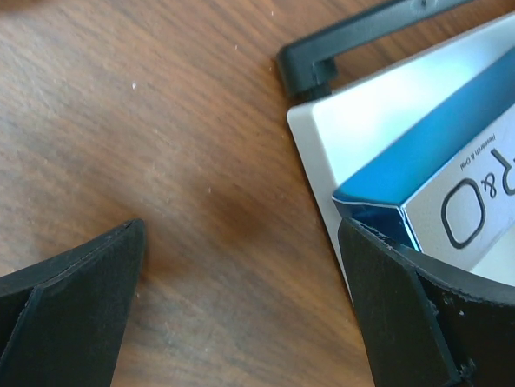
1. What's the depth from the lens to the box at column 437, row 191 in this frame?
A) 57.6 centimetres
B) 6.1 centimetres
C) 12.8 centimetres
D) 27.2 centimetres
C)
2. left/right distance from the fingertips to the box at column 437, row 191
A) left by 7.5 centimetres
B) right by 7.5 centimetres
B)
